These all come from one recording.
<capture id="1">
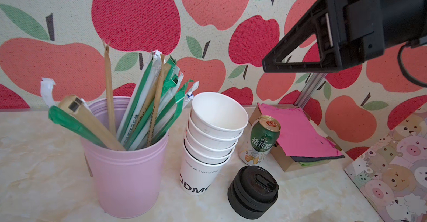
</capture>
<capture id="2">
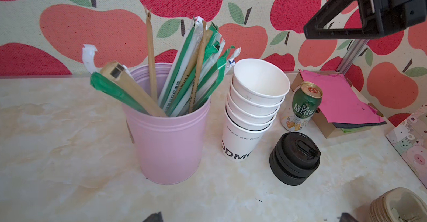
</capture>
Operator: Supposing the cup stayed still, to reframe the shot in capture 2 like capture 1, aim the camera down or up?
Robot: up
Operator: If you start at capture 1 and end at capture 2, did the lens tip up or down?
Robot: down
